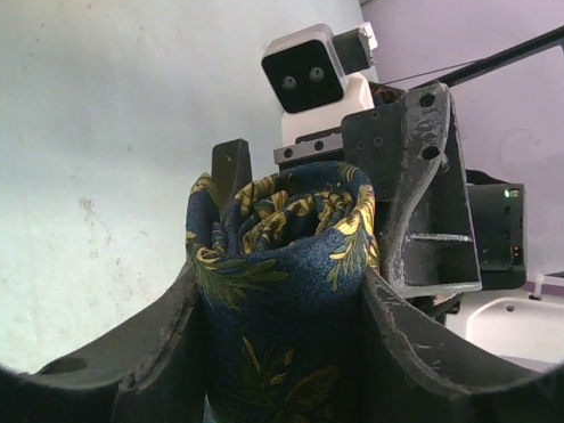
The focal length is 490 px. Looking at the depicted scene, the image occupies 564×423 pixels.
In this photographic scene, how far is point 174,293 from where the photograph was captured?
10.9 cm

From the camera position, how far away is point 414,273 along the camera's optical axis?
193mm

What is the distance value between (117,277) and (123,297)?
1.6cm

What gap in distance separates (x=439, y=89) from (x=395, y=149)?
0.04 metres

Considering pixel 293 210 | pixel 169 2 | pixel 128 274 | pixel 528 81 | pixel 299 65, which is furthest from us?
pixel 528 81

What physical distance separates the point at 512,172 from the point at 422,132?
566 millimetres

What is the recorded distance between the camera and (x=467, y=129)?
767 millimetres

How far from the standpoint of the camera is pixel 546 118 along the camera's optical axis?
2.286 ft

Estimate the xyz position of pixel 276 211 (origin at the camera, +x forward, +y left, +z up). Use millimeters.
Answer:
(142, 2, 0)

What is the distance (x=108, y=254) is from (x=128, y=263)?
18 millimetres

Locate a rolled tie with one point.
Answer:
[280,316]

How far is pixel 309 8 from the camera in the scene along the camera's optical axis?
0.78 meters

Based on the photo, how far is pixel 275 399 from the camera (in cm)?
10.9

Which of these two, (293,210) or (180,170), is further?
(180,170)

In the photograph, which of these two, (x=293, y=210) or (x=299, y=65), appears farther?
(x=299, y=65)

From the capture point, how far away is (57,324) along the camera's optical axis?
0.35 metres

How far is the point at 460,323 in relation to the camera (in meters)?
0.34

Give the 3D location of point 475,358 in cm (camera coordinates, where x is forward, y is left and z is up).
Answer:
(7.4, -3.0, -2.3)
